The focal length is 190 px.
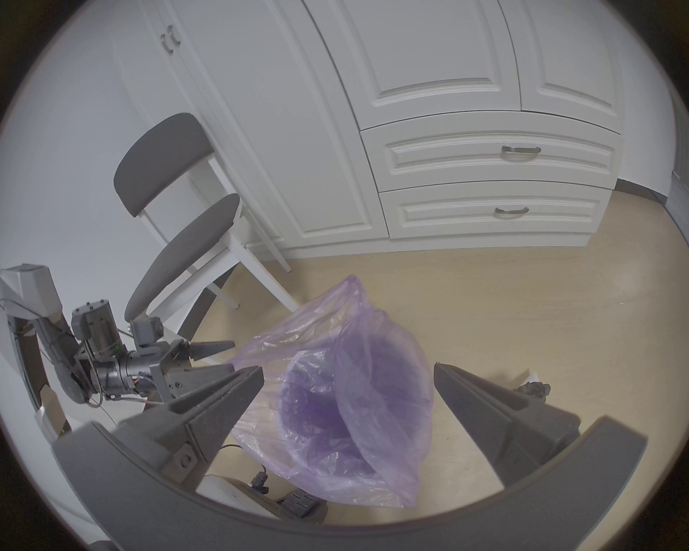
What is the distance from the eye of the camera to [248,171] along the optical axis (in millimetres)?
552

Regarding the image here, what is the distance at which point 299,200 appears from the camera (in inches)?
24.22

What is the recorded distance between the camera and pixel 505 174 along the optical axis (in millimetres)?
351

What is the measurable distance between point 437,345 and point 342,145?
58.4 cm

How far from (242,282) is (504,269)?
119.9 cm

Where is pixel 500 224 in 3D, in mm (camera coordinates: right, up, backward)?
(487, 162, -466)

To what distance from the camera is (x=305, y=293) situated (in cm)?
74.2

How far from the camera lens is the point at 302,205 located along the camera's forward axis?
0.629 m

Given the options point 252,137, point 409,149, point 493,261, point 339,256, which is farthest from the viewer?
point 339,256

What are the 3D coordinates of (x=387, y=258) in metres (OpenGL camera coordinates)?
(0.166, 0.068, -0.709)

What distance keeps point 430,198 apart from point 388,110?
0.862ft

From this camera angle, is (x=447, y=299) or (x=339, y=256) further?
(x=339, y=256)

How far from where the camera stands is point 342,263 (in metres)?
0.780

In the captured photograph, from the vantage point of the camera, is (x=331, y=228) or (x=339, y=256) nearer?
(x=331, y=228)

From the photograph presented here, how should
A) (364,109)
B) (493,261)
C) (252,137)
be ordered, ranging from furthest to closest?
(493,261) > (252,137) > (364,109)

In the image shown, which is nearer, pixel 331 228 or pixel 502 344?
pixel 502 344

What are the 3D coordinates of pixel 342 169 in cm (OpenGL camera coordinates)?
(-0.6, 30.4, -49.0)

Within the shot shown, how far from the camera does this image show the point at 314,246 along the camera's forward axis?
0.808 meters

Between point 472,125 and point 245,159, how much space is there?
663mm

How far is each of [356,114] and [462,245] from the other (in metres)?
0.531

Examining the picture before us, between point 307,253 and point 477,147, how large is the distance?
29.49 inches

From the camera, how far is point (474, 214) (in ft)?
1.561

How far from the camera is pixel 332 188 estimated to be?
547 millimetres
